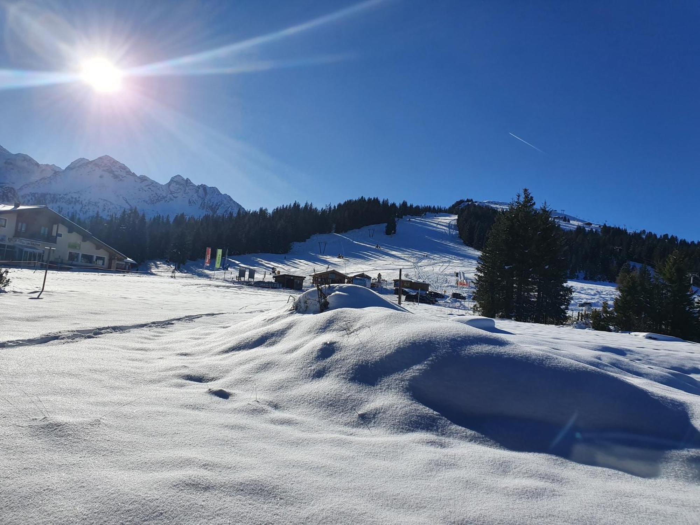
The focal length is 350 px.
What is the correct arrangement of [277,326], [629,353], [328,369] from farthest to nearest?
[629,353], [277,326], [328,369]

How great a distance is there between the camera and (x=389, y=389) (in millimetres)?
2662

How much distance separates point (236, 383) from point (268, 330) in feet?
3.98

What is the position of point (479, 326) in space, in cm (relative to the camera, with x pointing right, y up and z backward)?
(243, -120, -649)

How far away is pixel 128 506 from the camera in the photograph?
1299mm

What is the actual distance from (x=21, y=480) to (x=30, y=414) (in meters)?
0.78

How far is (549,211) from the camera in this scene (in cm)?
1864

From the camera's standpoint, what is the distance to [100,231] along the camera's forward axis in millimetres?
71562

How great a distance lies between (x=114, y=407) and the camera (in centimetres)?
224

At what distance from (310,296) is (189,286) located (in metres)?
19.4

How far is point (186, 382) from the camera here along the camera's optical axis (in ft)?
9.86

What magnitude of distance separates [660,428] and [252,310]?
9229 millimetres

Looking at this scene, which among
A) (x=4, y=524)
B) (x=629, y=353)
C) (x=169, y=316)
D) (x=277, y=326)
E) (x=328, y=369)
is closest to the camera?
(x=4, y=524)

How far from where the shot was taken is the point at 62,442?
1.73 metres

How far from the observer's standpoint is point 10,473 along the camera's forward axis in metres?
1.45

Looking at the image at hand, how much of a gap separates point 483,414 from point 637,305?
64.0ft

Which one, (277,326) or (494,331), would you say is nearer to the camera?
(277,326)

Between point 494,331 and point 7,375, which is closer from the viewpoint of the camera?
point 7,375

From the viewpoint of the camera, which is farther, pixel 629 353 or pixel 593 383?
pixel 629 353

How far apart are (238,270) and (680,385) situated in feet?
177

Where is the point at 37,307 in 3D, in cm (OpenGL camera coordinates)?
(-552, -79, -611)

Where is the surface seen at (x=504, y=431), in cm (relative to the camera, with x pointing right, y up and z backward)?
(105, -114, -234)

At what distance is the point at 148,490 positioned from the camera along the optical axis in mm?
1394
